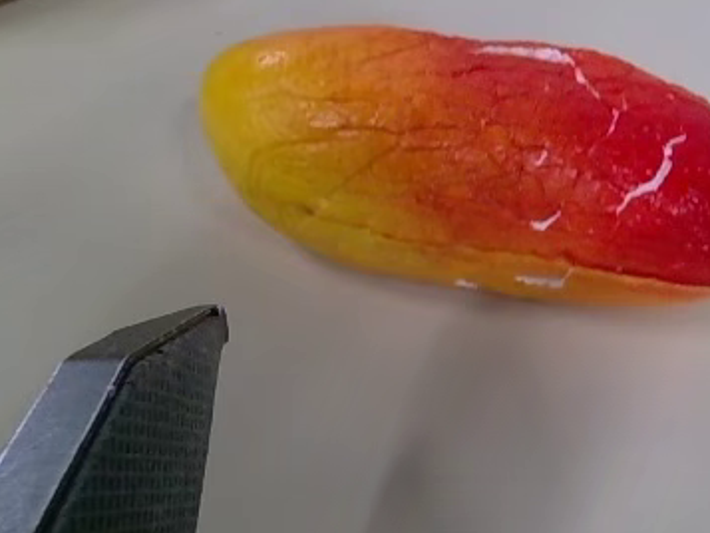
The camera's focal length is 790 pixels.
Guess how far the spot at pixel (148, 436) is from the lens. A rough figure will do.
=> 8cm
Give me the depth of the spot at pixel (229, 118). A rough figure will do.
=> 15cm
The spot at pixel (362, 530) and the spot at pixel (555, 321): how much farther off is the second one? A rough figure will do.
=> 3cm
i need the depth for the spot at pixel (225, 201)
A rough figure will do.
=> 18cm
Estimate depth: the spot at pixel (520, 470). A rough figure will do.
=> 14cm
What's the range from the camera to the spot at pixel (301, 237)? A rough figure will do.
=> 15cm
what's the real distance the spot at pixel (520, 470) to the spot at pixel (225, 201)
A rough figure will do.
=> 9cm
